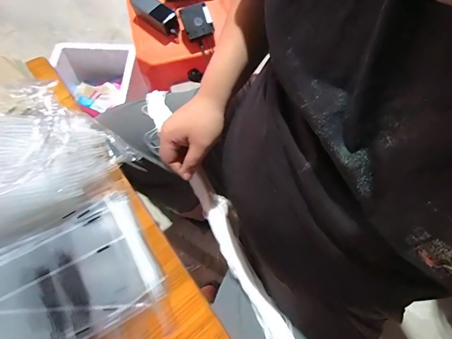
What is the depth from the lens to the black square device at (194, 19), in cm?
74.1
